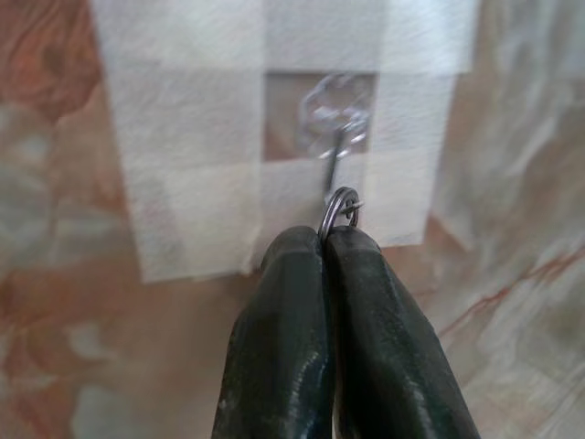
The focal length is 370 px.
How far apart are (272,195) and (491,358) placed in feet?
0.644

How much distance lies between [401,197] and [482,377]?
17.1 centimetres

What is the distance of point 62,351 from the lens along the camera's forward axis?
10.5cm

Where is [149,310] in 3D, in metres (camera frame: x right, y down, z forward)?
(-0.041, 0.028, 0.109)

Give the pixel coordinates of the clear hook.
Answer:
(335, 123)

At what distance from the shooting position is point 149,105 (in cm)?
8.7

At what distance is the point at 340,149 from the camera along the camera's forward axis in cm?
11.0

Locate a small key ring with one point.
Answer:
[340,208]

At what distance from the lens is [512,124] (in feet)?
0.441

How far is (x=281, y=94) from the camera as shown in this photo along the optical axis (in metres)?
0.097

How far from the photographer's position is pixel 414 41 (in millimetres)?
103

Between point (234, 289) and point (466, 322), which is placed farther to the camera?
point (466, 322)

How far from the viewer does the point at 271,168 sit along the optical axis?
4.11 inches

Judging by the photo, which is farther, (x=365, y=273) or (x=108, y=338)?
(x=108, y=338)

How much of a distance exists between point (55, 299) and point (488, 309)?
0.632ft

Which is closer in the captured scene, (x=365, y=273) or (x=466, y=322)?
(x=365, y=273)

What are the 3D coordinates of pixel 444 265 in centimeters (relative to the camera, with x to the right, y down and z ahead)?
(6.6, 2.1, 15.5)

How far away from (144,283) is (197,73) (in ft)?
0.196

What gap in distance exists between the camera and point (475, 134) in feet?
0.420
